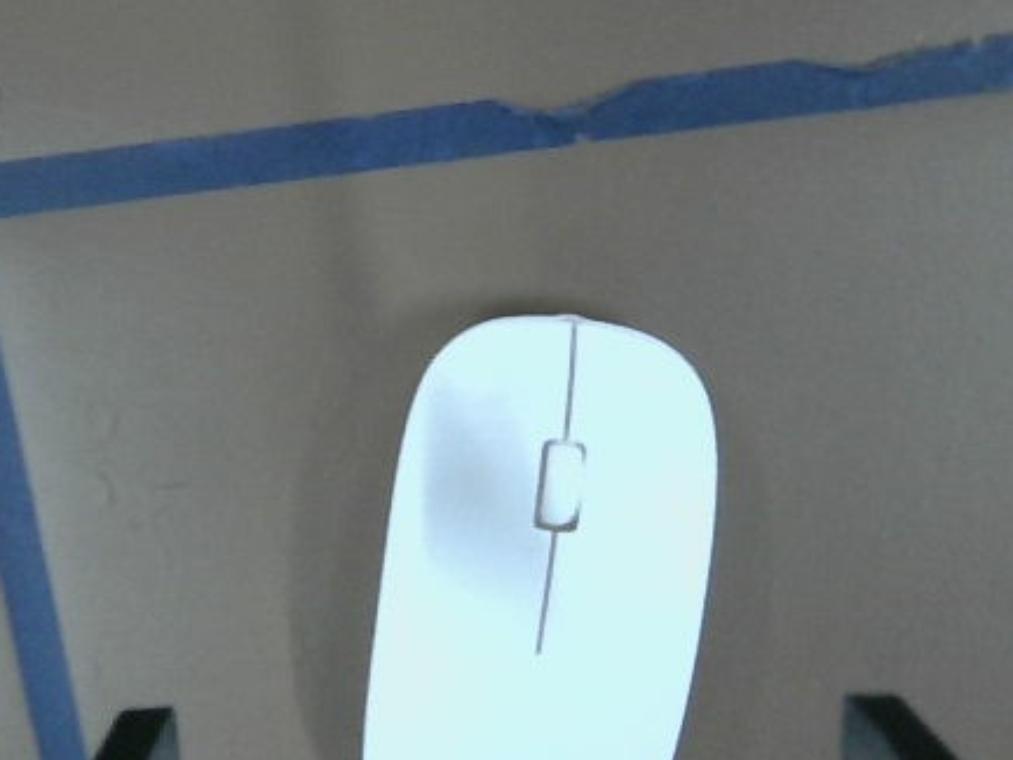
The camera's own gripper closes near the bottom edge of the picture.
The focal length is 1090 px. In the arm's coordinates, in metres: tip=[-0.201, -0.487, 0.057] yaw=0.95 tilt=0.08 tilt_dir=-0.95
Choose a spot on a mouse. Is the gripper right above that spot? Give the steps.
Mouse: pixel (540, 587)
Spot straight below the gripper: (492, 610)
Error right in the picture: about 0.009 m
Error up in the picture: about 0.004 m
Picture right, in the arm's axes = (cos(yaw), sin(yaw)) = (cos(0.95), sin(0.95)) = (0.582, 0.813)
Picture up, in the arm's axes = (-sin(yaw), cos(yaw)) = (-0.813, 0.582)
Move = error right * picture right + error up * picture up = 0.009 * (0.582, 0.813) + 0.004 * (-0.813, 0.582) = (0.002, 0.010) m
Goal = tip + move = (-0.201, -0.487) + (0.002, 0.010) = (-0.199, -0.477) m
Distance to move = sqrt(0.002^2 + 0.010^2) = 0.010 m
Lined up (within 0.02 m)? 0.010 < 0.02, so yes
